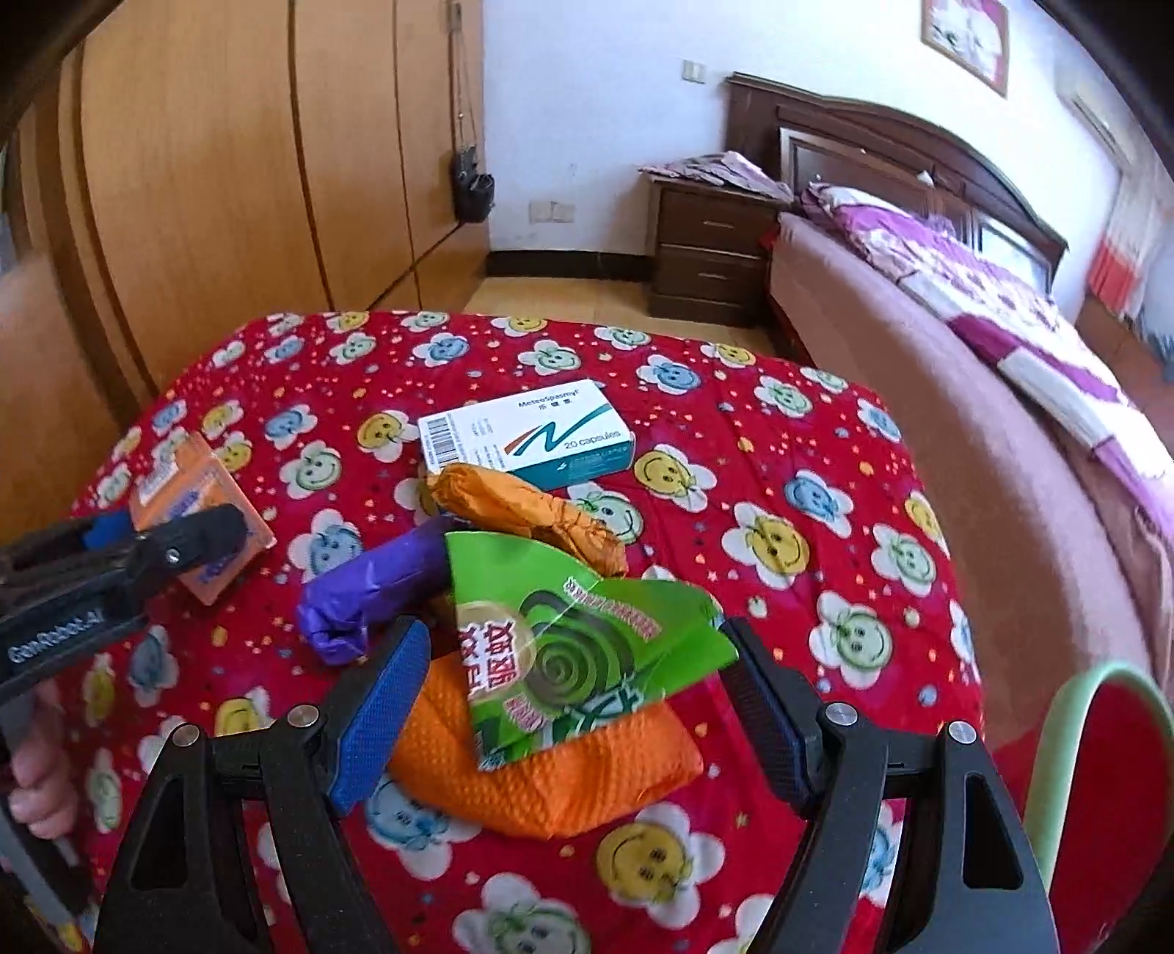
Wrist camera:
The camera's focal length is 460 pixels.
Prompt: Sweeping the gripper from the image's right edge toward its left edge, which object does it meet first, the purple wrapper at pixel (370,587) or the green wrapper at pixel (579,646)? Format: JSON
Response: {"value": "the green wrapper"}

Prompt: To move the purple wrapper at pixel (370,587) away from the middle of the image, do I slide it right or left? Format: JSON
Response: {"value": "left"}

